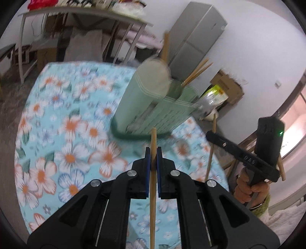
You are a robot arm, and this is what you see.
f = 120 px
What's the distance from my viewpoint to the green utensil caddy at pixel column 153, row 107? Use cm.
About 19.4 centimetres
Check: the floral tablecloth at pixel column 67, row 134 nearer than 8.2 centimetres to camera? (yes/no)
No
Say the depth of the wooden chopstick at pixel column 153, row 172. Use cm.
About 10.2 centimetres
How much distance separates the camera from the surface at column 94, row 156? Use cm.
About 19.1 centimetres
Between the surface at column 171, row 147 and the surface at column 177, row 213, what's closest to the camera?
The surface at column 177, row 213
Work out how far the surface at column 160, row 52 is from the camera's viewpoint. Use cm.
About 197.7 centimetres
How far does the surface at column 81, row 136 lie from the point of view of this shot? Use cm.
About 19.7 centimetres
